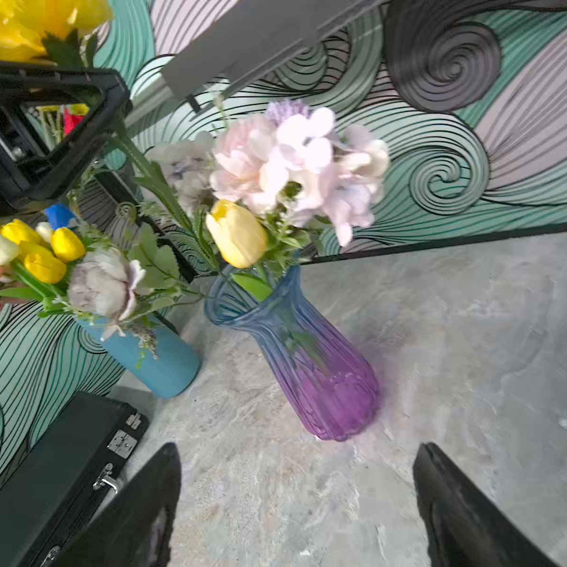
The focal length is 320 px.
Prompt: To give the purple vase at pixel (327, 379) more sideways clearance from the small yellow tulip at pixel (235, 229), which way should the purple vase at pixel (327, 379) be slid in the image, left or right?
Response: right

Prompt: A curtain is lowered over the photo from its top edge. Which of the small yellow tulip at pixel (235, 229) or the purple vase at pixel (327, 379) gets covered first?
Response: the small yellow tulip

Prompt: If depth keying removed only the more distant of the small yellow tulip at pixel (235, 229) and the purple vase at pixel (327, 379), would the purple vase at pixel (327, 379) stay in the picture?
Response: no

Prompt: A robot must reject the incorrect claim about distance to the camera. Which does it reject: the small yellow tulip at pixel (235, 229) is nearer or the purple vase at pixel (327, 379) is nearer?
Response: the purple vase is nearer

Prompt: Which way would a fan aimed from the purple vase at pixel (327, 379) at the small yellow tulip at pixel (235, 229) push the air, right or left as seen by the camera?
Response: left

